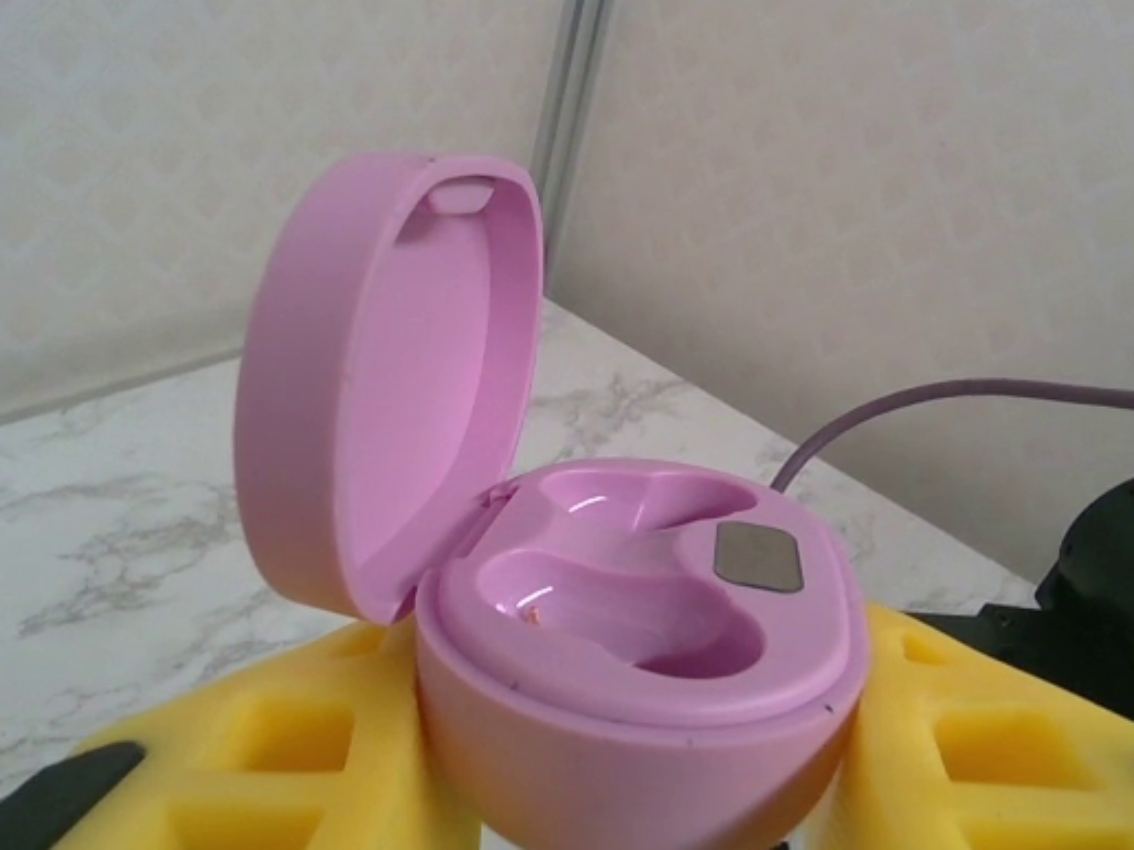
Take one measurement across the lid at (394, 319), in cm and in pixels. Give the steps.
True size ~ 4.5 cm
Edge pixels: (346, 610), (421, 158)
Size in pixels = sqrt((421 - 346)**2 + (610 - 158)**2) = 458 px
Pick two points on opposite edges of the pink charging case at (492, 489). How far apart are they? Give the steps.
True size ~ 6.9 cm
Edge pixels: (279, 239), (785, 832)
Size in pixels = sqrt((785 - 279)**2 + (832 - 239)**2) = 780 px
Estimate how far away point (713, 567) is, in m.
0.087
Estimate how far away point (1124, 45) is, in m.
0.611
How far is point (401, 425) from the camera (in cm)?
10.6
